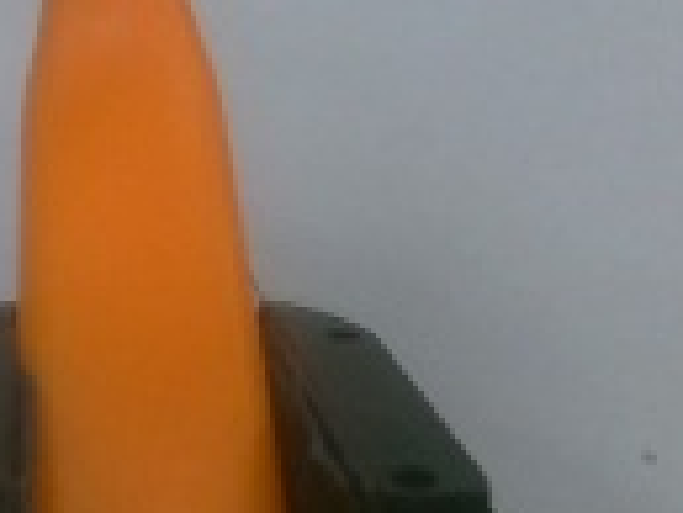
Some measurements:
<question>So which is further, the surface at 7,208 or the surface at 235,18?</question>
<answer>The surface at 235,18.</answer>
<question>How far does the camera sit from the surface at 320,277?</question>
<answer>Around 7.7 inches.</answer>
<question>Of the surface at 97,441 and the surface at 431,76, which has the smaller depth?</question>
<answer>The surface at 97,441.</answer>
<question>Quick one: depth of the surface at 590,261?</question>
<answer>Around 8.3 inches.</answer>
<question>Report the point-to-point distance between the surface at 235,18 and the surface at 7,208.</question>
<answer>Around 2.7 inches.</answer>
